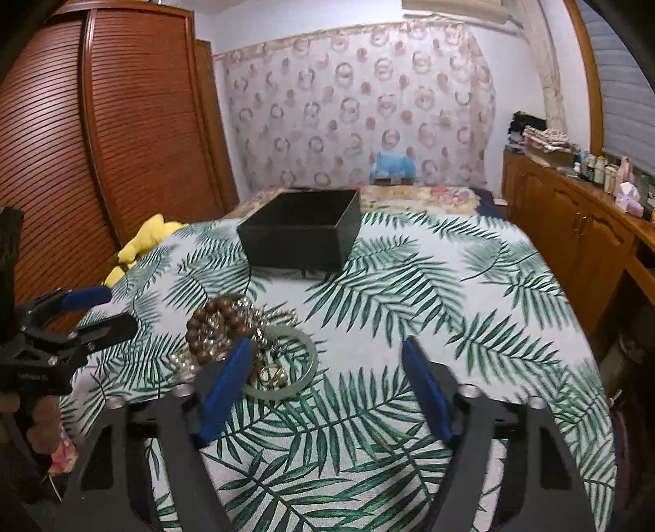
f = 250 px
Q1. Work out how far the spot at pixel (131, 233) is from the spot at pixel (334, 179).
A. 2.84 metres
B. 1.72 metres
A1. B.

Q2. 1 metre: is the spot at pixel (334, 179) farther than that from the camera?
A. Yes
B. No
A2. A.

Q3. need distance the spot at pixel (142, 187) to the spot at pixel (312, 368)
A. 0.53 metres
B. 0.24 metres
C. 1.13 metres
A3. C.

